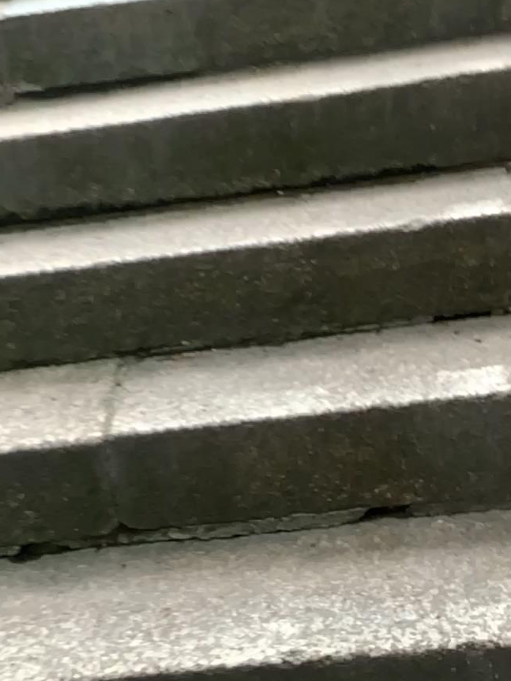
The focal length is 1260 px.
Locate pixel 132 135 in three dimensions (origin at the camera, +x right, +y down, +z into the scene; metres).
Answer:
(-0.23, -0.38, 2.34)

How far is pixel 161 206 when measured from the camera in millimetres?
2319

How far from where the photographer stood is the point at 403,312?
2091 mm

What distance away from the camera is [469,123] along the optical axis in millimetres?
2333

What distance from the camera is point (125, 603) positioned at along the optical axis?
68.7 inches

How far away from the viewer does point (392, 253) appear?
2.07 m

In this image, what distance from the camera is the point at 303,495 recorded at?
1837 mm

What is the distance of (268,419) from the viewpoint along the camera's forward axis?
1.84m

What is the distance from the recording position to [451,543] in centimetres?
179

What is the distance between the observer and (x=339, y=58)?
255 cm

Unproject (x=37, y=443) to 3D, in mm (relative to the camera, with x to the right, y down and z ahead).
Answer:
(-326, 153, 1863)
